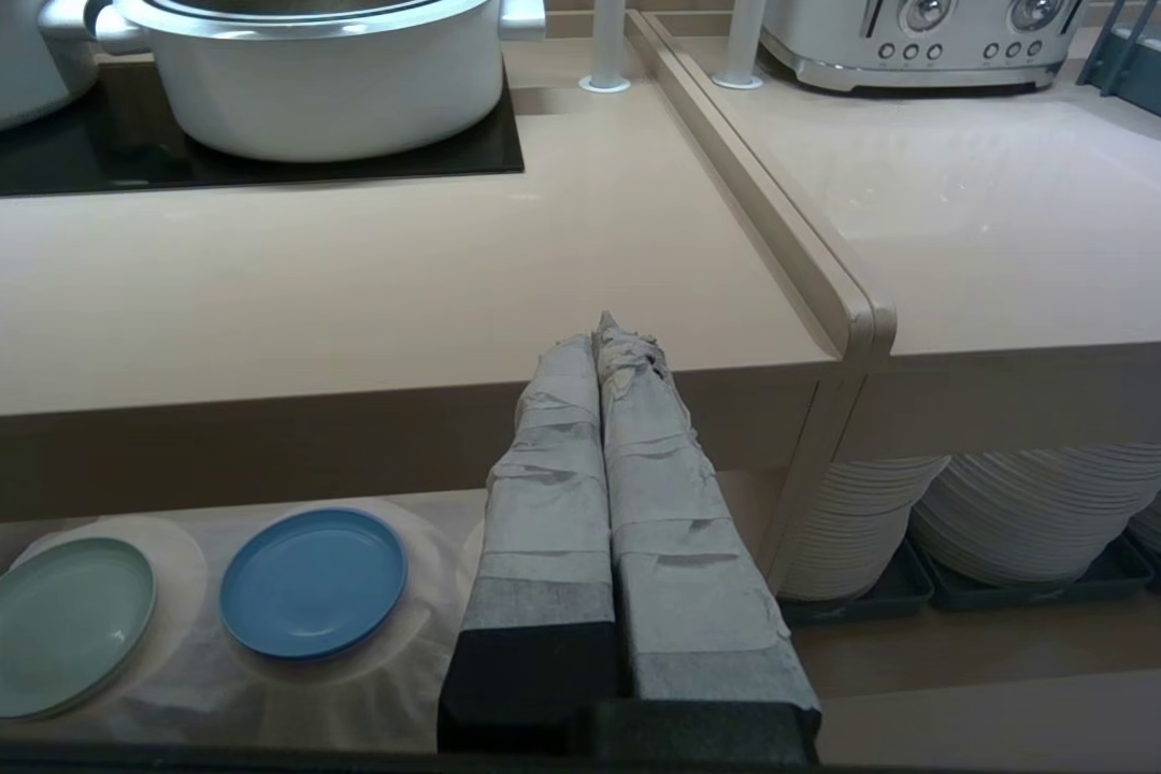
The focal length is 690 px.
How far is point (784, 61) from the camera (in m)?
0.744
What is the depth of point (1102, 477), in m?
0.673
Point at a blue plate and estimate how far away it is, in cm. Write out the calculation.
Pixel: (314, 582)
Opposite edges: (223, 583), (405, 583)
Apparent size = 405 - 223 = 182 px
Real size ≈ 19.2 cm
Depth = focal length · real size / apparent size = 690 · 19.2 / 182 = 72.8 cm
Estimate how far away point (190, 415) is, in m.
0.372
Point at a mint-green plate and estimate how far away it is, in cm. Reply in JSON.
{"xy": [56, 621], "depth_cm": 71.1}
